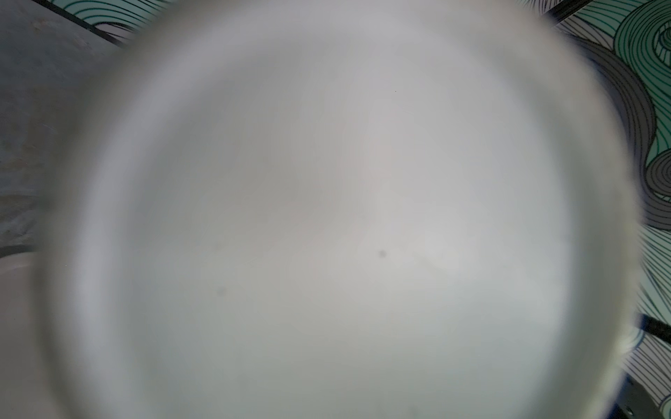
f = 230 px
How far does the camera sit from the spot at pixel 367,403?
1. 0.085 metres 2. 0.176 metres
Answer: 1. 0.085 metres
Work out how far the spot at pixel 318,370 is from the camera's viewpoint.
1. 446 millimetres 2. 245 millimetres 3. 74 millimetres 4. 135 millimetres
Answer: 3. 74 millimetres
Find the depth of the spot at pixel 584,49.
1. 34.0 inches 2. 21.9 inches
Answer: 2. 21.9 inches
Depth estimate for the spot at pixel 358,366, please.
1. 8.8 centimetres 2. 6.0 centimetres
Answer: 1. 8.8 centimetres
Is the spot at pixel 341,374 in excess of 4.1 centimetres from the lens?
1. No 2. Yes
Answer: 2. Yes
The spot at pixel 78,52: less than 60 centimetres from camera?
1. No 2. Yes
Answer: 2. Yes
